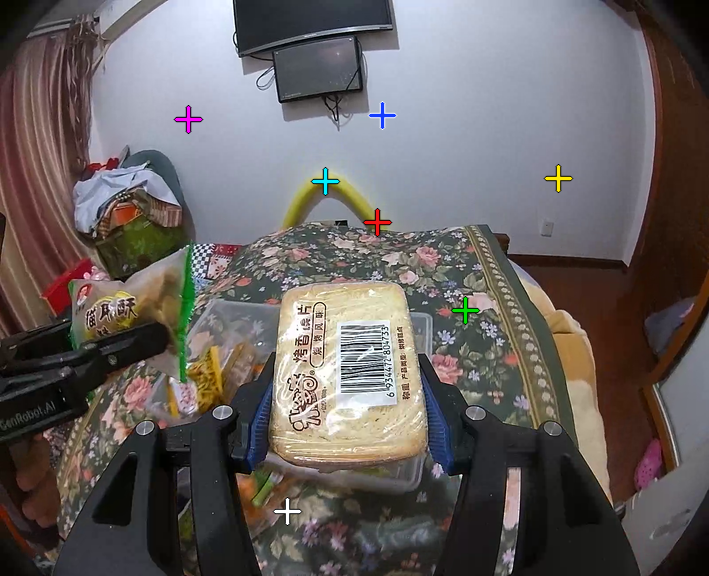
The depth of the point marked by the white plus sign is 17.7 cm.
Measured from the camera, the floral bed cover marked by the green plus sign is 35.6 cm away.
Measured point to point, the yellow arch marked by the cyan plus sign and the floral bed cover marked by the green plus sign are 113.6 cm apart.
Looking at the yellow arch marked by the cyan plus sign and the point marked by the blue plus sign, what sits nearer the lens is the point marked by the blue plus sign.
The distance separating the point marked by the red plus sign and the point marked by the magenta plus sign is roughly 124.7 cm.
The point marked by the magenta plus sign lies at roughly 111.4 cm from the camera.
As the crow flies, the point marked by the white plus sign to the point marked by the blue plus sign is 137.0 cm.
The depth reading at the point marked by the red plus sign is 140.0 cm.
